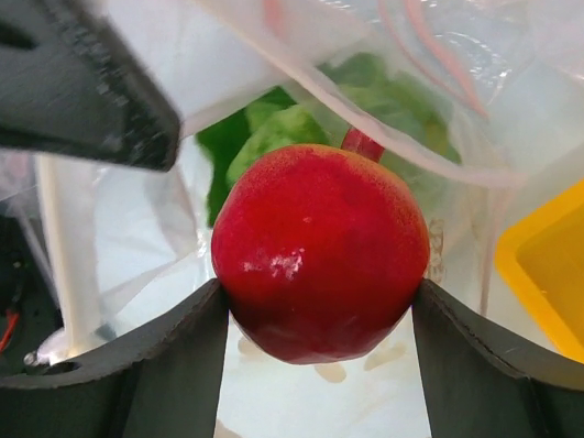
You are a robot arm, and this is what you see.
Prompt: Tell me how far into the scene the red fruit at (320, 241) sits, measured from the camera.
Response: Roughly 131 mm.

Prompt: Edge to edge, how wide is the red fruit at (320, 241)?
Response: Probably around 71 mm.

